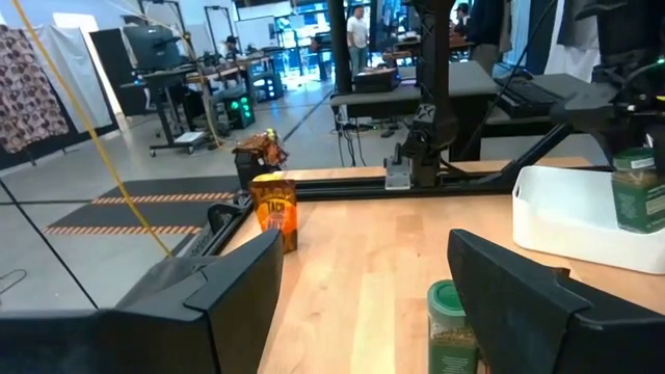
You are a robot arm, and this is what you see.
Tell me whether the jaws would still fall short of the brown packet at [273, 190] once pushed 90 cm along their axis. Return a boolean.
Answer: False
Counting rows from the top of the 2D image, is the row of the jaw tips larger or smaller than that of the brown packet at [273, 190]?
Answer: Larger.
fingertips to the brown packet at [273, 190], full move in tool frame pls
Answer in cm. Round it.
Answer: Left: 11 cm; down: 13 cm; forward: 41 cm.
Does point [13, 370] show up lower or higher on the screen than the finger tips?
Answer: Lower.
